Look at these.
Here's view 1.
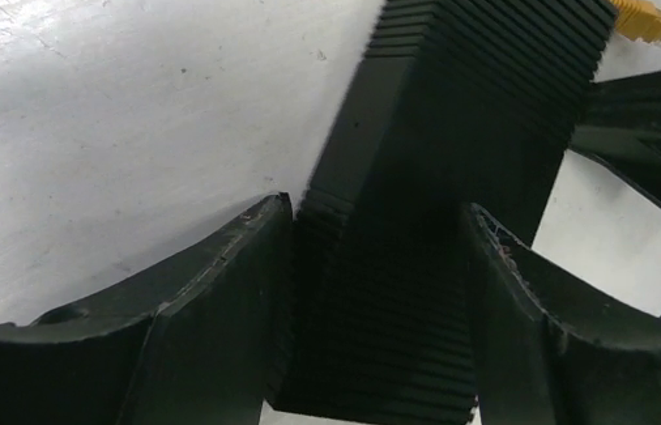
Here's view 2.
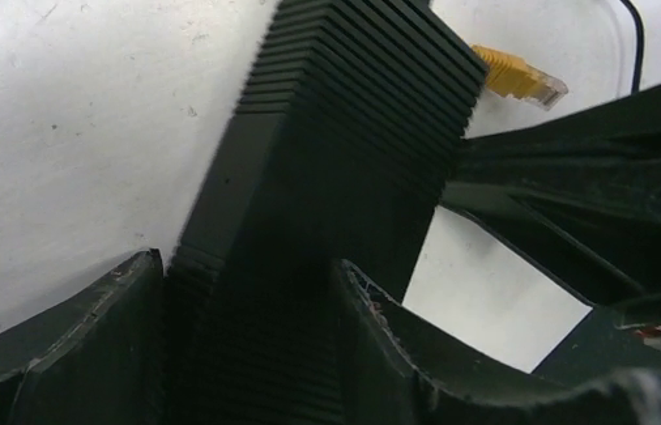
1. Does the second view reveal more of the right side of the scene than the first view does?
yes
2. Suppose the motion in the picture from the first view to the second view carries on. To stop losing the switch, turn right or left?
left
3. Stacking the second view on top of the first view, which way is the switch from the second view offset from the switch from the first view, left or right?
left
